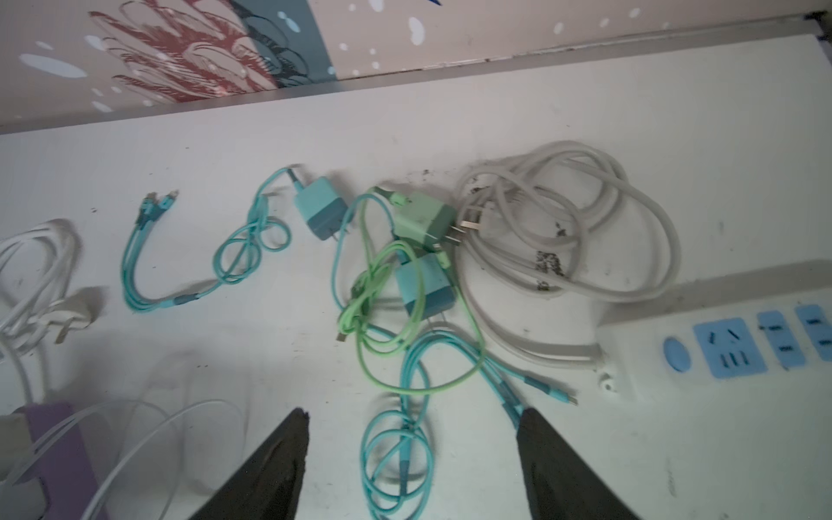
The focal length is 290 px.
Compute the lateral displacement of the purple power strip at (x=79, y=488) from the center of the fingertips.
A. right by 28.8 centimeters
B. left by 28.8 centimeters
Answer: B
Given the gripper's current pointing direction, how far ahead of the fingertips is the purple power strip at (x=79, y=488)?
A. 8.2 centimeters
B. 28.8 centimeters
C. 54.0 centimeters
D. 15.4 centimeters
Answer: A
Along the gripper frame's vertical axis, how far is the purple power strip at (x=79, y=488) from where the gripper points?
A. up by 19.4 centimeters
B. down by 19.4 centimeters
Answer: B
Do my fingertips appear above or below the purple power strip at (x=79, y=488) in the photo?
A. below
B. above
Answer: B
